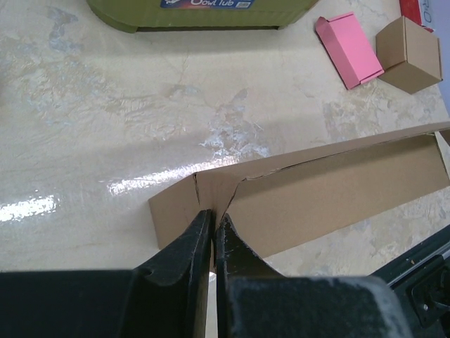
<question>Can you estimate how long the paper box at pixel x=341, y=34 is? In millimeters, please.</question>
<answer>around 127 mm</answer>
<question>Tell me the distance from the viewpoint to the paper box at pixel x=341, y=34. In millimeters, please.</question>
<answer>around 487 mm</answer>
